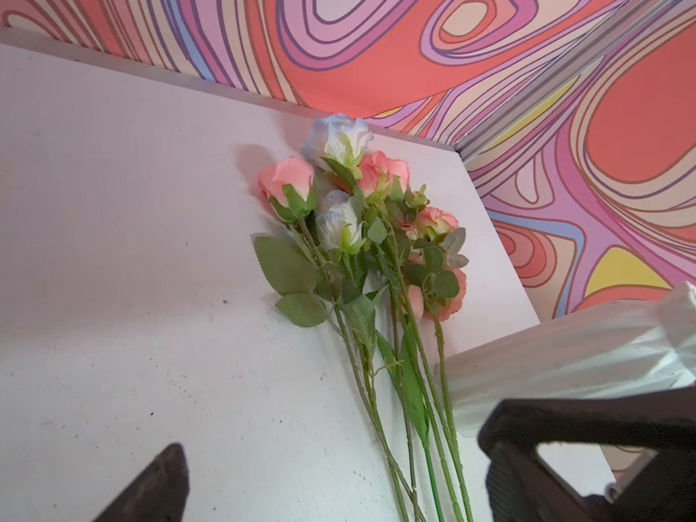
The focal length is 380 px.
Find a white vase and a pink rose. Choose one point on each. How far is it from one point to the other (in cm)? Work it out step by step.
White vase: pixel (614, 349), depth ≈ 29.1 cm
Pink rose: pixel (381, 169), depth ≈ 46.1 cm
Offset across the image ≈ 22.9 cm
Depth offset = 46.1 − 29.1 = 17.0 cm
Straight-line distance = √(offset across the image² + depth offset²) = √(22.9² + 17.0²) = 28.5 cm
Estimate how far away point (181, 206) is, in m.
0.333
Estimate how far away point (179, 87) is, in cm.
39.6
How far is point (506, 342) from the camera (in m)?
0.375
